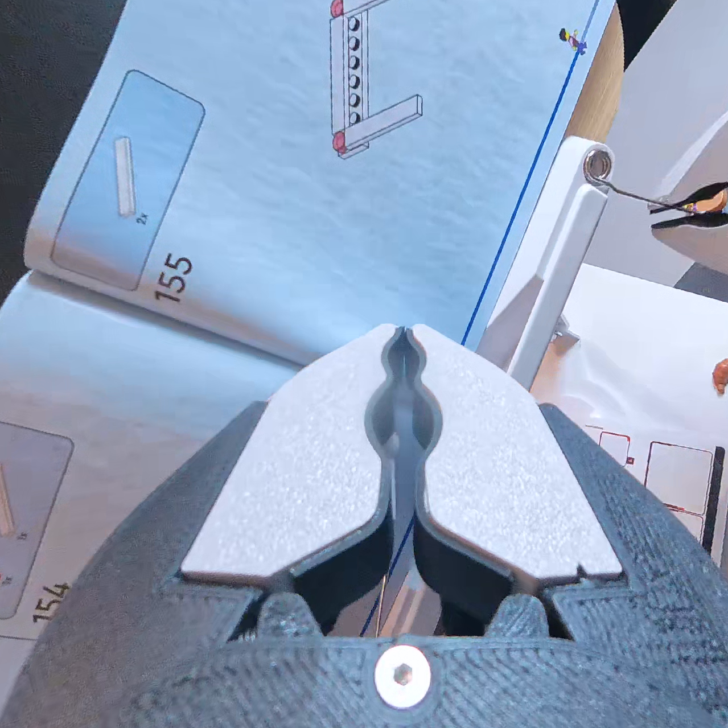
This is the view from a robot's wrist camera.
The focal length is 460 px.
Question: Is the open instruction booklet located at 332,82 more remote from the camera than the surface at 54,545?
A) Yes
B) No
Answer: B) No

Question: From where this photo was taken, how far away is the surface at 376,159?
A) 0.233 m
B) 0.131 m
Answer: B) 0.131 m

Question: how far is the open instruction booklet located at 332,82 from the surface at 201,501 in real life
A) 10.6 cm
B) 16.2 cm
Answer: A) 10.6 cm

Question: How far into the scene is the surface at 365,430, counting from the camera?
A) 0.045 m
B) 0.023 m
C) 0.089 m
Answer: C) 0.089 m

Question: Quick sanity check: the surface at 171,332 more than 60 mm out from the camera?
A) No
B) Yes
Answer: B) Yes

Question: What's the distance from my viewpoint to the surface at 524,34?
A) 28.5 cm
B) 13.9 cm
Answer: B) 13.9 cm

